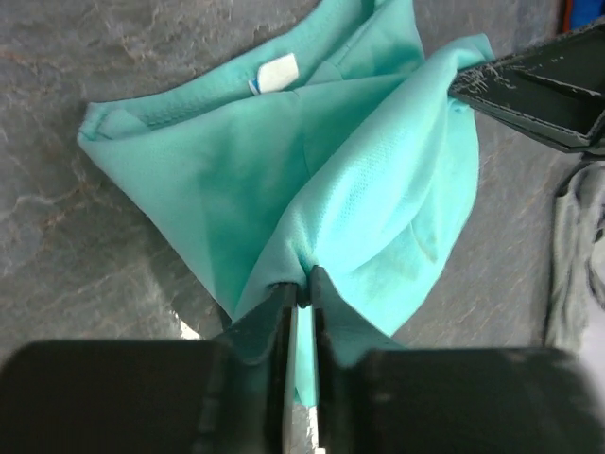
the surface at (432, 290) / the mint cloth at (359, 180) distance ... 22.6 centimetres.
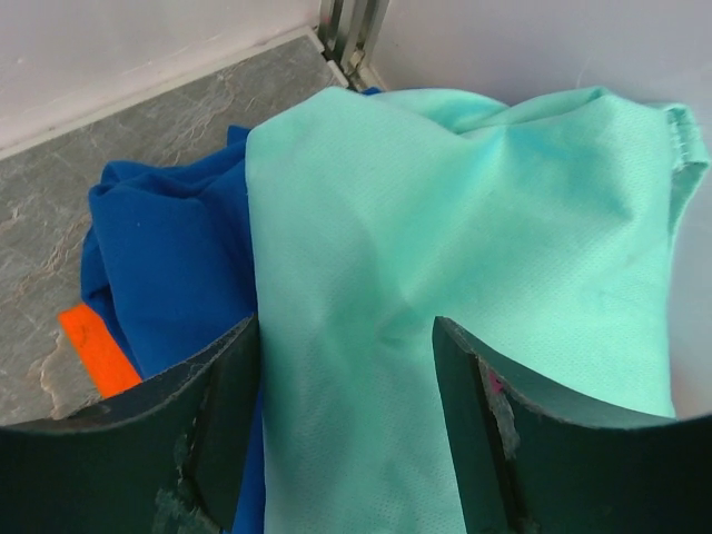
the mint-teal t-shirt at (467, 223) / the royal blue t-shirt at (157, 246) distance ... 11.8 centimetres.
